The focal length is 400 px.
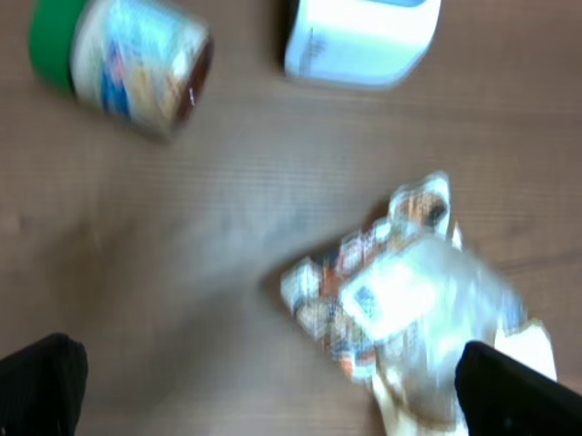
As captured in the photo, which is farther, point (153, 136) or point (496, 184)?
point (496, 184)

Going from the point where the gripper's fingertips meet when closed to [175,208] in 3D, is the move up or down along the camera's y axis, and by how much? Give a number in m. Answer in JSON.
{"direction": "up", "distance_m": 0.040}

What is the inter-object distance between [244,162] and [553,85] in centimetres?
27.2

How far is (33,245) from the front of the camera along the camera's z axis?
238 millimetres

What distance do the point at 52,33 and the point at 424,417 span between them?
31.2 cm

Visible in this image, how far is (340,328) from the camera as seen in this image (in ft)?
0.762

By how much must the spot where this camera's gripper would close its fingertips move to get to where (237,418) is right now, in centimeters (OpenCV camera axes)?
(-3.0, 10.0, 16.5)

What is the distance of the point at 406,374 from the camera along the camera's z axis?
26.0cm

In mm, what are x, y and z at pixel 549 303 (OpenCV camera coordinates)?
(207, 68, 325)

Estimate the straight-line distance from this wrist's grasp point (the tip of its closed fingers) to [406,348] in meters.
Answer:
0.174

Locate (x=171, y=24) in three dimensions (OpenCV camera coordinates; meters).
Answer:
(-0.063, -0.102, 0.204)

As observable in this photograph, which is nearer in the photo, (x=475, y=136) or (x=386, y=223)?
(x=386, y=223)

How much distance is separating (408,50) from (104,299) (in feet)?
0.829

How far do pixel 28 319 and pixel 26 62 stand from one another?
16.5 cm

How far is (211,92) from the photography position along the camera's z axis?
0.272 m

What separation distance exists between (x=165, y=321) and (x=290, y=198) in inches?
4.67

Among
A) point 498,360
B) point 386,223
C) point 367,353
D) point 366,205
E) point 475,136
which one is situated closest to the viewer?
point 498,360

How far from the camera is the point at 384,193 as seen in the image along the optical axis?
0.297m

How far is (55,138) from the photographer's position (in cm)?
24.5

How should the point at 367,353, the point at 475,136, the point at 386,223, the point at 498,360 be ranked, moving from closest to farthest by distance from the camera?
the point at 498,360, the point at 367,353, the point at 386,223, the point at 475,136

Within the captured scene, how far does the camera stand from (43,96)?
24.5 centimetres

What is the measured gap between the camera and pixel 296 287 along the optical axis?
23.0cm

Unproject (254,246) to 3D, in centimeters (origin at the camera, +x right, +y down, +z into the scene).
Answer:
(-2.6, 2.0, 27.1)

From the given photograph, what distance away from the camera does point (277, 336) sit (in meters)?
0.271

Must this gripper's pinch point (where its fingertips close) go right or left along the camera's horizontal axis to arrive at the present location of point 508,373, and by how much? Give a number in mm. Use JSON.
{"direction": "right", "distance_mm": 49}

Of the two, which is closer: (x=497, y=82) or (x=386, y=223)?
(x=386, y=223)
